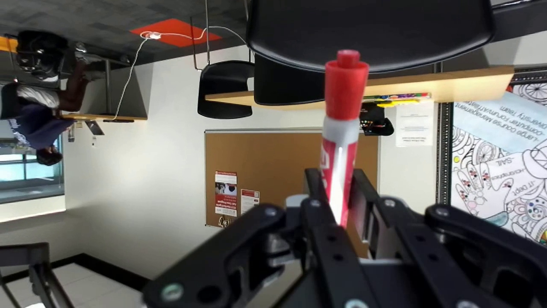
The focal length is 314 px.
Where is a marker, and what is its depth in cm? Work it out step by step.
Position in the image: (342, 129)
Opposite edges: (322, 135), (358, 140)
Span in the image = sqrt((358 - 322)^2 + (140 - 135)^2) = 36 px
Physical span ≈ 1.7 cm
Distance = focal length * physical span / span in the image = 314 * 1.7 / 36 = 14.8 cm
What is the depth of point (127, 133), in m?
4.013
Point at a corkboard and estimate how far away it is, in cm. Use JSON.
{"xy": [256, 162], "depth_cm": 293.9}
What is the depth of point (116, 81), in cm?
390.4
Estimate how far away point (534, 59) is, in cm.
179.5
